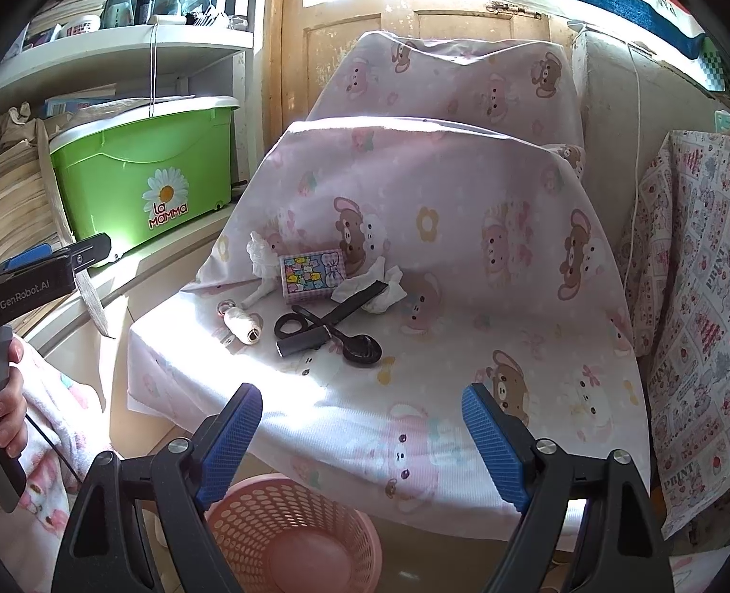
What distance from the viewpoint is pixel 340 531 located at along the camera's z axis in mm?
397

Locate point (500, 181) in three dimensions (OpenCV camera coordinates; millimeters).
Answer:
(133, -114, 251)

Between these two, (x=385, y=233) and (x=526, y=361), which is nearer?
(x=526, y=361)

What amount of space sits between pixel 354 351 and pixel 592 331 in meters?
0.291

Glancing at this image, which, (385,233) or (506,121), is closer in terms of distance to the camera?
(385,233)

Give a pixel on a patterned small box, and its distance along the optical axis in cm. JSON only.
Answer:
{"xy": [313, 276], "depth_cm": 33.1}

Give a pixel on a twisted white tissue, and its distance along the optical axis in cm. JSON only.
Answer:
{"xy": [261, 260], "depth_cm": 34.3}

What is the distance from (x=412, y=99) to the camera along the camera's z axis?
15.95 inches

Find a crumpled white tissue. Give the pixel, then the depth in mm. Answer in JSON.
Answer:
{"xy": [387, 291], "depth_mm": 312}

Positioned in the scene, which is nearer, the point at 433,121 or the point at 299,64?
the point at 433,121

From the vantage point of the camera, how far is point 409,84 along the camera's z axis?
0.399 m

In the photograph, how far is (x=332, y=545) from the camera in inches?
16.06

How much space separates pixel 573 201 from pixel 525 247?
7.7cm

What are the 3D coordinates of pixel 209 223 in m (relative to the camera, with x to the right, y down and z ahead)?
(-0.339, -0.162, 0.563)

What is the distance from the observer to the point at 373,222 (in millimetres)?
331

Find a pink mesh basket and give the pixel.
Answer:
(292, 543)

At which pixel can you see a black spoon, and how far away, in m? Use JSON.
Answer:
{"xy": [361, 350], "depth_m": 0.261}

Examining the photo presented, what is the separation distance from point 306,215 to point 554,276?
0.972 ft

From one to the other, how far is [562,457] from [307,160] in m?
0.351

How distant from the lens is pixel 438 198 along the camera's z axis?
28.4 cm

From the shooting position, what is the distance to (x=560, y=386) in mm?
226

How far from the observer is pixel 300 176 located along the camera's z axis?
0.323 meters
